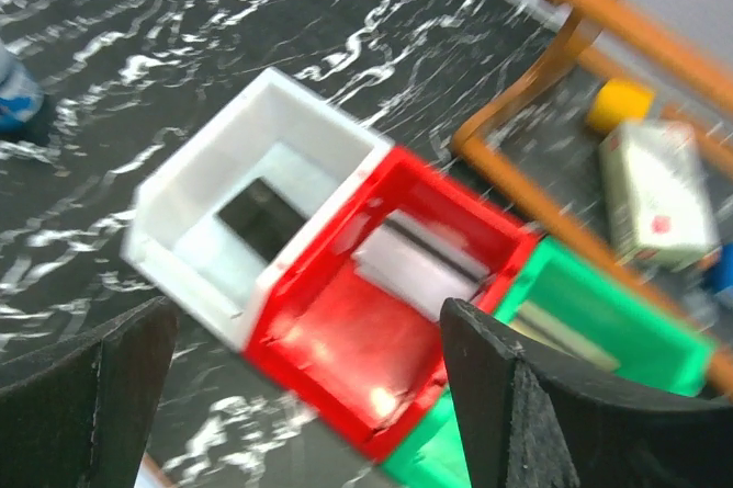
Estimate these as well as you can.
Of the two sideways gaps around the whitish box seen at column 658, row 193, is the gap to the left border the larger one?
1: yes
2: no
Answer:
1
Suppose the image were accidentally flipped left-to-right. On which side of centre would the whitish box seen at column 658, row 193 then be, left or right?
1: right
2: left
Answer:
2
